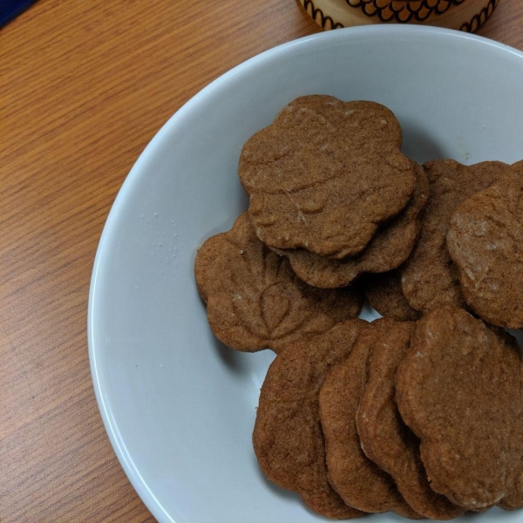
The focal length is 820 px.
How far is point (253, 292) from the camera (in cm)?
32.1
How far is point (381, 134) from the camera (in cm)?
30.7
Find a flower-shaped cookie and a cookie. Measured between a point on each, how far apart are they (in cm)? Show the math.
Flower-shaped cookie: pixel (302, 419), depth ≈ 29.4 cm
Cookie: pixel (394, 430), depth ≈ 27.0 cm
Offset in the image plane ≈ 2.9 cm
Depth offset = 29.4 - 27.0 = 2.4 cm
Straight-line distance = √(offset in the image plane² + depth offset²) = √(2.9² + 2.4²) = 3.8 cm
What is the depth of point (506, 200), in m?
0.294
